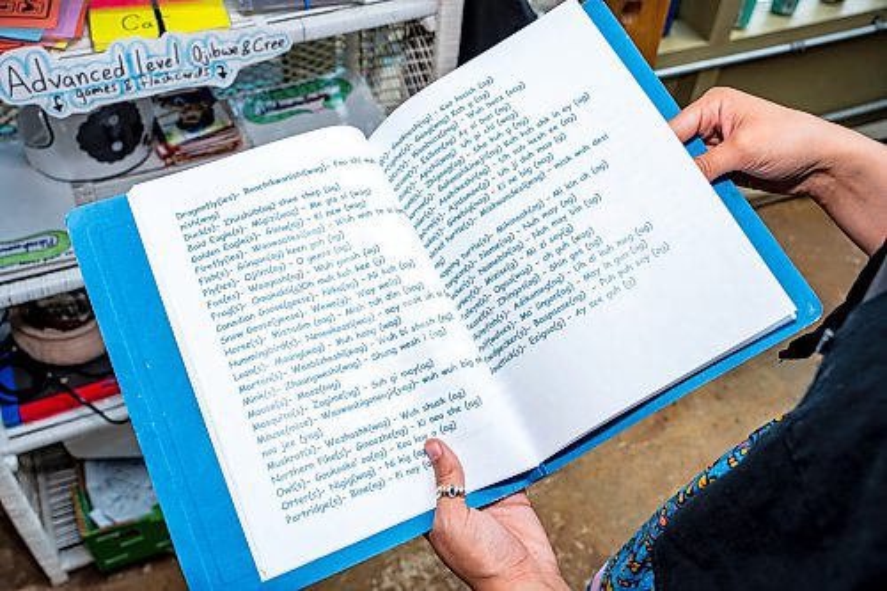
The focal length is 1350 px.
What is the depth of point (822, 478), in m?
0.664
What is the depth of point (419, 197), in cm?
93.4
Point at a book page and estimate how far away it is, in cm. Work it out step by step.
Position in the image: (318, 345)
Edges: (233, 157), (396, 522)
Span in pixels = sqrt((396 - 233)^2 + (522 - 157)^2) = 400 px
Actual span ≈ 26.5 cm
Depth = focal length * actual span / span in pixels = 1350 * 26.5 / 400 = 89.4 cm
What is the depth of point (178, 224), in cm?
91.2
